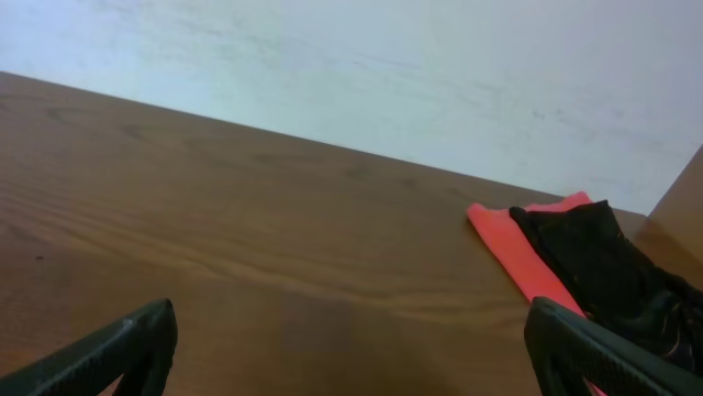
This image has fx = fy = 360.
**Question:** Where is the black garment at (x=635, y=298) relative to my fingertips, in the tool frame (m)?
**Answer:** right by 0.306 meters, then down by 0.185 meters, then forward by 0.229 meters

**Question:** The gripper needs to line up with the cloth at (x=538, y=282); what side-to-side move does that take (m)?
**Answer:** right by 0.213 meters

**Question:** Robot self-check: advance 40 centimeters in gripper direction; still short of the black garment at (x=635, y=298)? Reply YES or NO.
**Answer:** NO

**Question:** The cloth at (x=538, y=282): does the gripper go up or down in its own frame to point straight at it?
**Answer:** down

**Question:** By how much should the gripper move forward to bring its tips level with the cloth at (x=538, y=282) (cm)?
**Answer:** 25.3 centimeters

